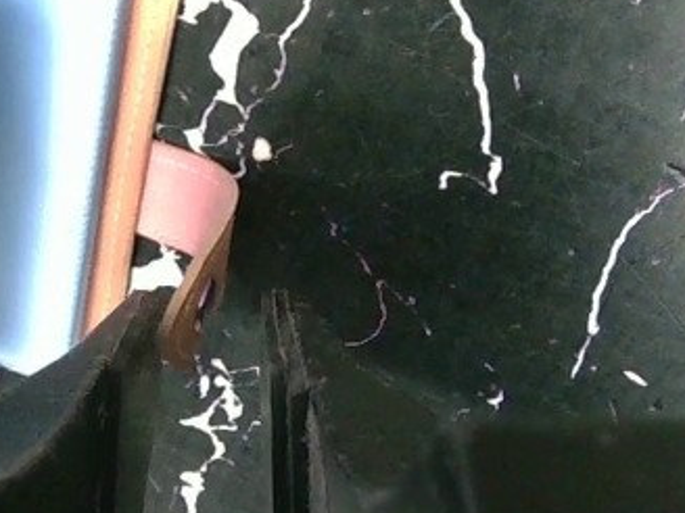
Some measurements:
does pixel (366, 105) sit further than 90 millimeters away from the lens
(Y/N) Y
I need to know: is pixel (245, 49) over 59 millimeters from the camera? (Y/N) Y
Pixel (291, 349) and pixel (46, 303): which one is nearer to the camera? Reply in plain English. Of pixel (291, 349) and pixel (46, 303), the shallower in depth is pixel (291, 349).
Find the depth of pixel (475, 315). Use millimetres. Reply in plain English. In this image, the depth of pixel (475, 315) is roughly 158 millimeters.
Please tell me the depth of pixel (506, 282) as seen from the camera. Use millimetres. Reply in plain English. As far as I can tell, pixel (506, 282) is 153 millimeters from the camera.
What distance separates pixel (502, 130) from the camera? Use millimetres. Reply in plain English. In this image, the depth of pixel (502, 130) is roughly 141 millimeters.
